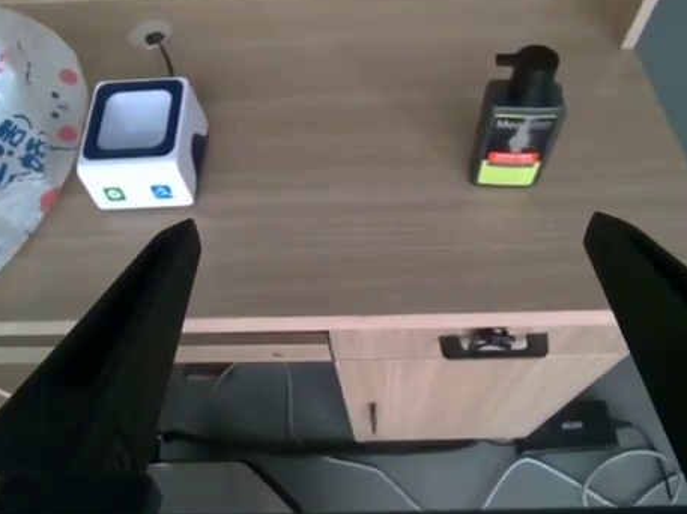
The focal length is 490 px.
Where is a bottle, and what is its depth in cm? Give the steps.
Location: (522, 108)
Edges: (481, 109), (560, 125)
Span in pixels = √((560 − 481)² + (125 − 109)²) = 81 px
True span ≈ 6.5 cm
Depth = focal length × true span / span in pixels = 490 × 6.5 / 81 = 39.3 cm
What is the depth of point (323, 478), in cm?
101.3
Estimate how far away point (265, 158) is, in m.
0.502
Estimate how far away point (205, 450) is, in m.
1.020
